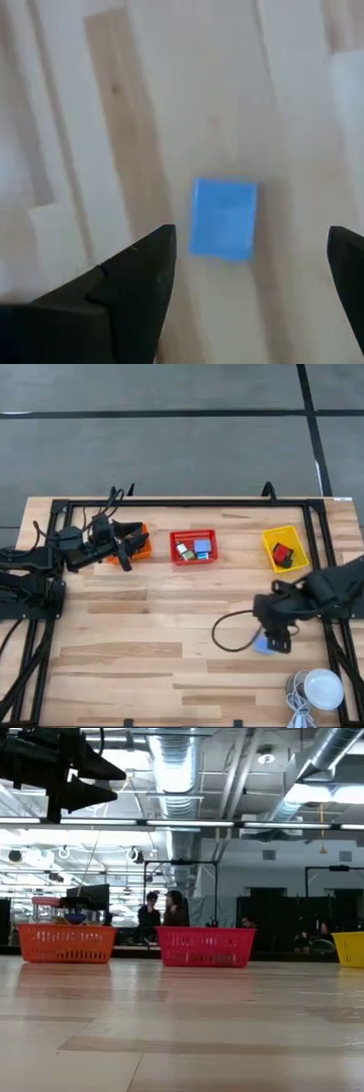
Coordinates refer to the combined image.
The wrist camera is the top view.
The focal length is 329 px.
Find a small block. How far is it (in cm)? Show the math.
Pixel: (225, 218)
Edge pixels: (220, 258), (226, 179)
Span in the image = √((226 - 220)² + (258 - 179)²) = 79 px
True span ≈ 5.6 cm
Distance = focal length × true span / span in the image = 329 × 5.6 / 79 = 23.3 cm
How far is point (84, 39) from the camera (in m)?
0.26
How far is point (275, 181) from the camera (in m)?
0.25
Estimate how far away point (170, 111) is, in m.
0.25
